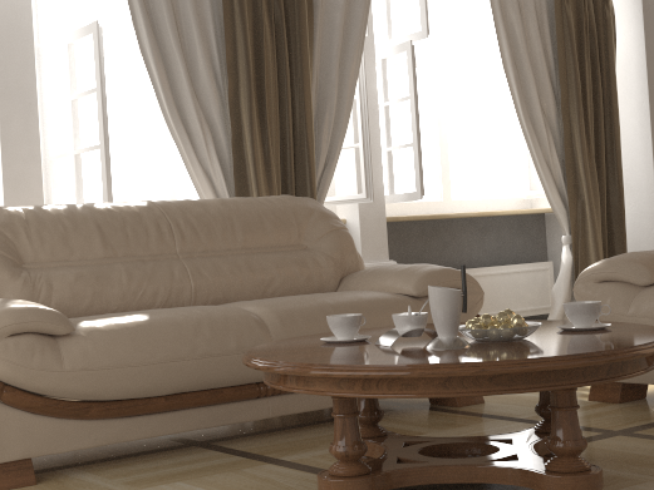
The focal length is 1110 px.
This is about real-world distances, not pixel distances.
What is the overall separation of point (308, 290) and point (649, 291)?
52.2 inches

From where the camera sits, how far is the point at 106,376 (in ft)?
11.3

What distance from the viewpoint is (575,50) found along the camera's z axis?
6.82 meters

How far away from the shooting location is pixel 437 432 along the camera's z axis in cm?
389

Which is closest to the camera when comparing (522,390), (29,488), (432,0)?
(522,390)

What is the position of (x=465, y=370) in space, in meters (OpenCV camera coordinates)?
(0.31, 0.28, 2.55)

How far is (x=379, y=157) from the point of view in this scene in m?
6.48

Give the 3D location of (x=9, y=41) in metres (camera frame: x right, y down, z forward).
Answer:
(-1.49, -0.96, 5.12)

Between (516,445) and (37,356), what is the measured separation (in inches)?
56.2

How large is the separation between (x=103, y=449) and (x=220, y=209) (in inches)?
45.8

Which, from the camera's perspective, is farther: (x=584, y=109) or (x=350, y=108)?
(x=584, y=109)

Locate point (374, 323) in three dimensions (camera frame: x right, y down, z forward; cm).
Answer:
(17, 29, 413)

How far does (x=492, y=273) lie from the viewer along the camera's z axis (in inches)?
290

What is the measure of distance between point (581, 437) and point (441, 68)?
4.93 metres

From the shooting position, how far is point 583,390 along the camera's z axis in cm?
470

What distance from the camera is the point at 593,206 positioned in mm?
6784

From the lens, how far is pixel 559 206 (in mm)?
6864

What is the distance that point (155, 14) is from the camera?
5234mm

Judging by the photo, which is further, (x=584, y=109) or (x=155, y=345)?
(x=584, y=109)

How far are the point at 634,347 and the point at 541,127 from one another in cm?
420

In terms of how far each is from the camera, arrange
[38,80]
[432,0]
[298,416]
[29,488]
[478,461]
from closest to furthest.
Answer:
[478,461], [29,488], [298,416], [38,80], [432,0]

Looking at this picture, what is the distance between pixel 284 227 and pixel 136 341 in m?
1.28

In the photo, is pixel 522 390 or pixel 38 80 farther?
pixel 38 80
